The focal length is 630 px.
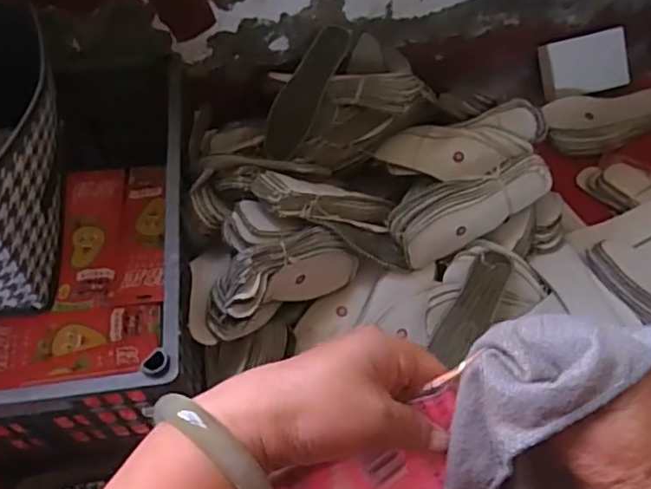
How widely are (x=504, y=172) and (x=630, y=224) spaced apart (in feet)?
0.793

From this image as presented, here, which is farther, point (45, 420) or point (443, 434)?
point (45, 420)

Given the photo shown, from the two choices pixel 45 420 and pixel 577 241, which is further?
pixel 577 241

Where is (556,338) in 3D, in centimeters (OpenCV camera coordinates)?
(11.4, 4.6, 31.1)

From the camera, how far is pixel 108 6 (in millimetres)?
828

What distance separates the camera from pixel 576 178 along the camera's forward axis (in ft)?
3.523

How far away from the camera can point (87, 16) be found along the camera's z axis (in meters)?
0.817

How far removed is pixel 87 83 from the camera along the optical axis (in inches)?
35.85

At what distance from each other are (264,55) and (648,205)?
0.644 metres

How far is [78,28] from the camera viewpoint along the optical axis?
2.700 feet

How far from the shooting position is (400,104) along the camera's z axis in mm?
937

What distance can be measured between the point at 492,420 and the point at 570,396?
0.039 meters

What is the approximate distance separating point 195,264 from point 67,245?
24.1 cm

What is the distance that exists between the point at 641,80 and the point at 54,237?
1083 millimetres

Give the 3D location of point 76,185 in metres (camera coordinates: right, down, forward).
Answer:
(-0.380, -0.089, 0.960)

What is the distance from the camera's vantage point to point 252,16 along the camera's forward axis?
928 mm

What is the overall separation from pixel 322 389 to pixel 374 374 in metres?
0.030

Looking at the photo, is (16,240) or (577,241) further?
(577,241)

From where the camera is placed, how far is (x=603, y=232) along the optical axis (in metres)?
0.961

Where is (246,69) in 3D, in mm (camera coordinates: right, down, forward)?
(-124, -274, 986)

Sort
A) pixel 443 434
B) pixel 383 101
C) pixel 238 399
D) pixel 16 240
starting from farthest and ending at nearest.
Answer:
pixel 383 101, pixel 16 240, pixel 443 434, pixel 238 399

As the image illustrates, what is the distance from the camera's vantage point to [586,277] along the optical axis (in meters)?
0.911

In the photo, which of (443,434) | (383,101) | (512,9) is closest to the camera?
(443,434)
